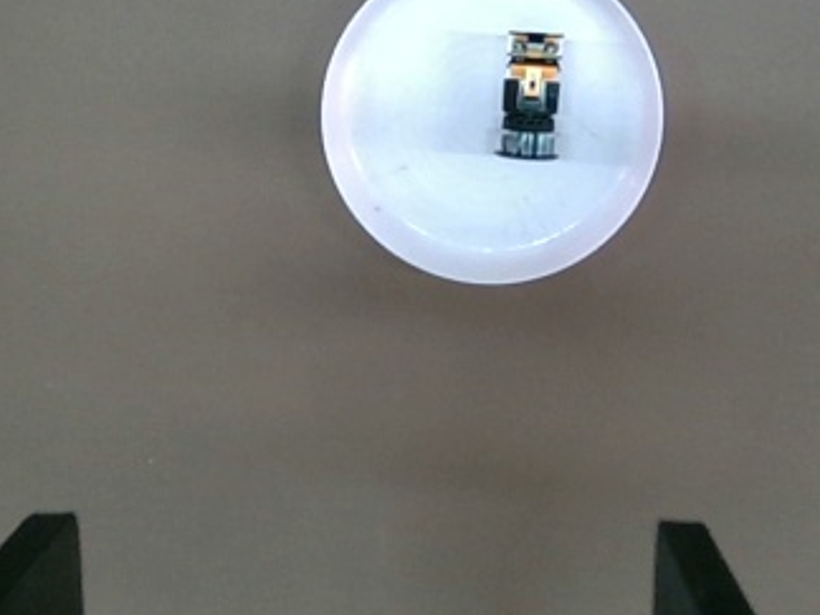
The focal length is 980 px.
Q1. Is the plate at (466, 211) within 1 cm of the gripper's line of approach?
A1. no

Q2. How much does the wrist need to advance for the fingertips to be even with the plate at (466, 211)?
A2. approx. 0.396 m

